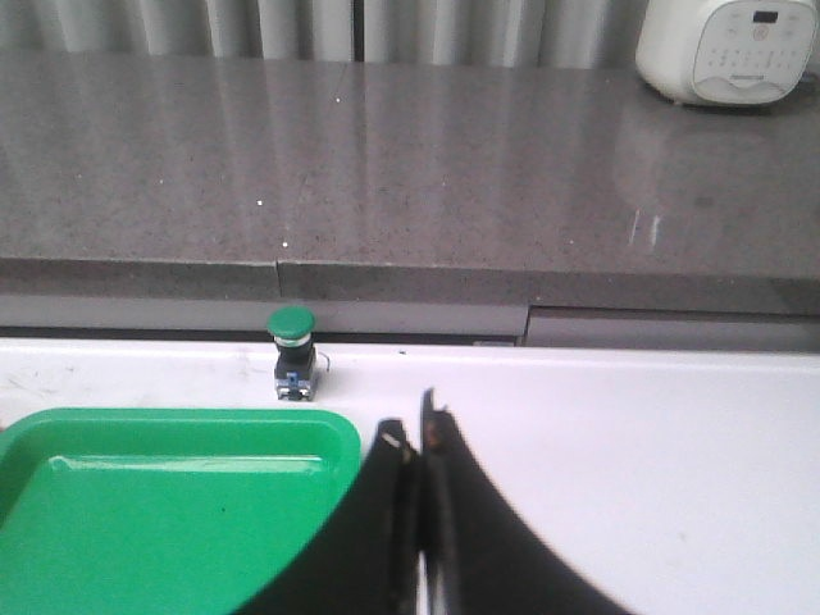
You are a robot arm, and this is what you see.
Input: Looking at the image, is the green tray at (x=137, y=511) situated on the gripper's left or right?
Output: Left, as far as I can tell.
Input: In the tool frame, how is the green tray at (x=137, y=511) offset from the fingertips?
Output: The gripper should go 19.2 cm to the left, 22.8 cm down and 26.3 cm forward.
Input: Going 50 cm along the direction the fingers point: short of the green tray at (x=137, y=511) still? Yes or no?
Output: no
